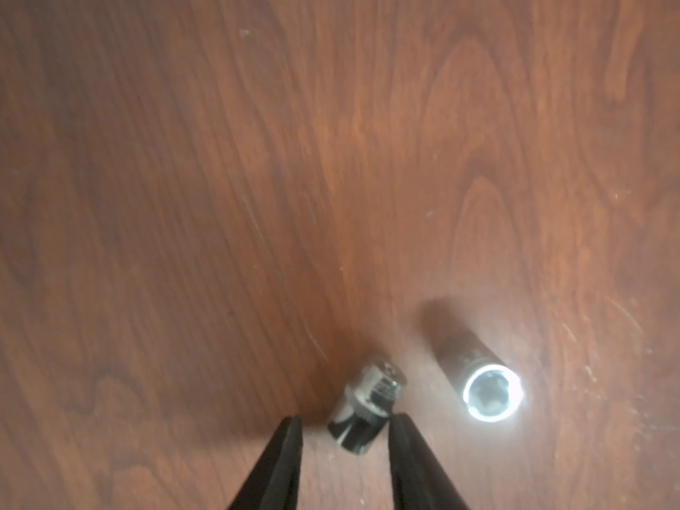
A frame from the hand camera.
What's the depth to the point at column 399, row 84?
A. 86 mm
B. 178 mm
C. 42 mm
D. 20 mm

A.

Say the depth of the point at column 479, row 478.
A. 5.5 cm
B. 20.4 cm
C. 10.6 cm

C.

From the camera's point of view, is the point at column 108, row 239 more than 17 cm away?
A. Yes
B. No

B.

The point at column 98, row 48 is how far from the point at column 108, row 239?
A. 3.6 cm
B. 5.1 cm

B.

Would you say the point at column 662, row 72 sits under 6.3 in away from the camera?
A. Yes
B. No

A.

